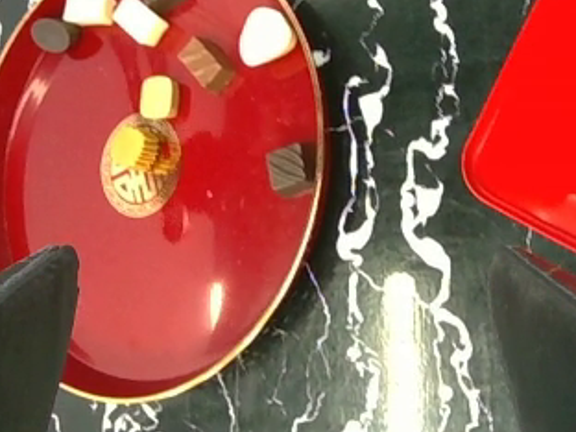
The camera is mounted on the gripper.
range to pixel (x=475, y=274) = 368 mm.
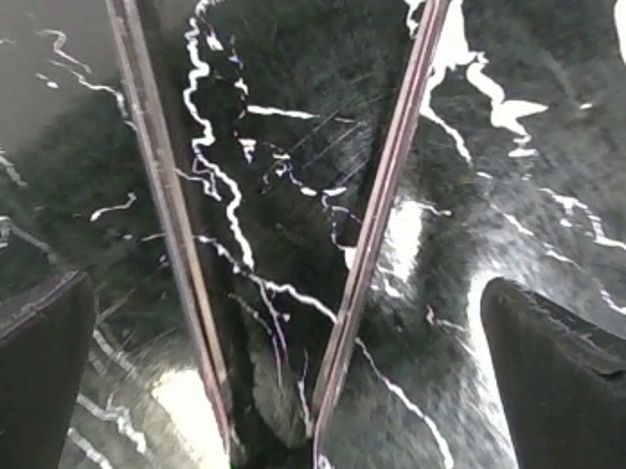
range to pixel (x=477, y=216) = 189 mm.
